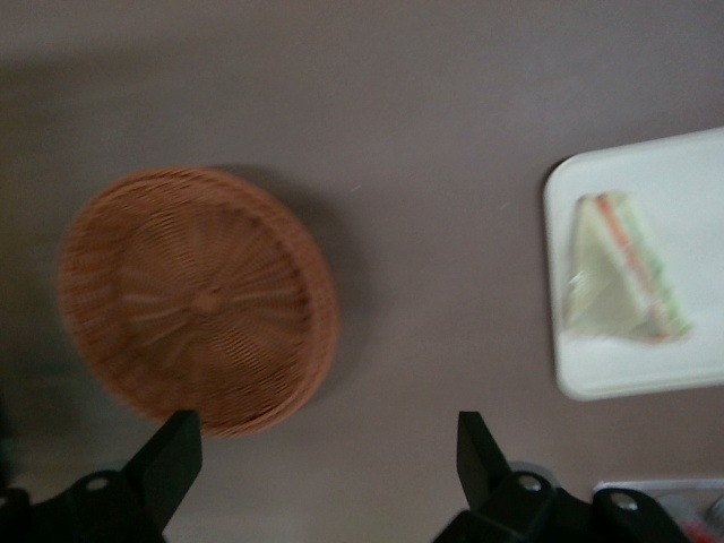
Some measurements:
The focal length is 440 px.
the tray seen at x=690, y=170 left-right relation to gripper:
Right.
fingertip approach distance the tray seen at x=690, y=170:
10.7 inches.
